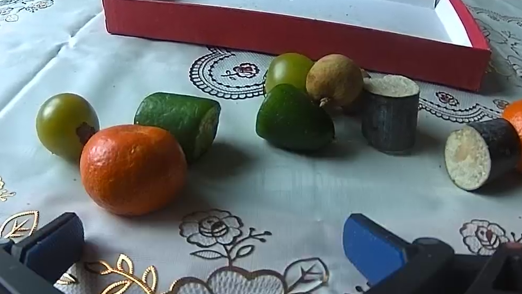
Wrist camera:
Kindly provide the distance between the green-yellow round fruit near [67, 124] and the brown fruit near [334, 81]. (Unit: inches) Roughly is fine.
5 inches
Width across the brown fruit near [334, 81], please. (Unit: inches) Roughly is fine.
1 inch
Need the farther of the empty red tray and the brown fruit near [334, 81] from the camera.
the empty red tray
